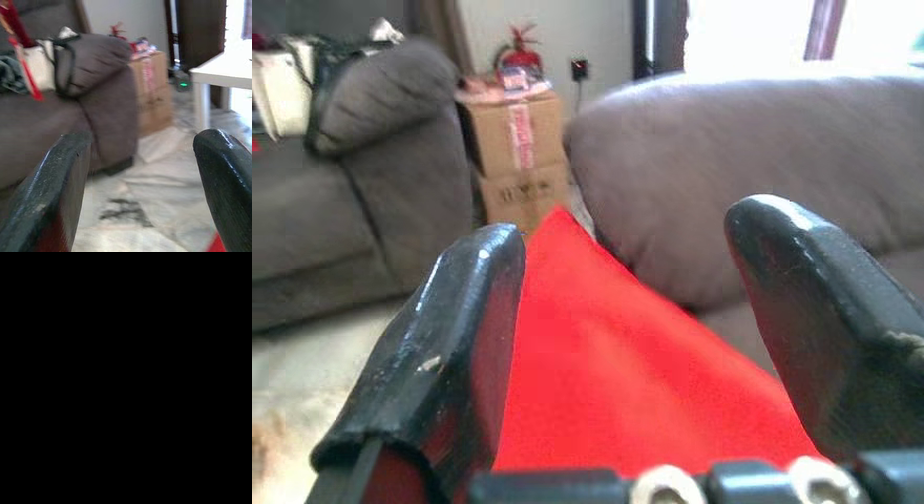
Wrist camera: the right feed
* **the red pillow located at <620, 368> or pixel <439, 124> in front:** The red pillow located at <620, 368>
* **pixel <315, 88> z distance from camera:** 865 millimeters
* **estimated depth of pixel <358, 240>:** 881 millimeters
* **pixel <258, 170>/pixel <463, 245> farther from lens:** Pixel <258, 170>
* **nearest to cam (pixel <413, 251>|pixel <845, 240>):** Pixel <845, 240>
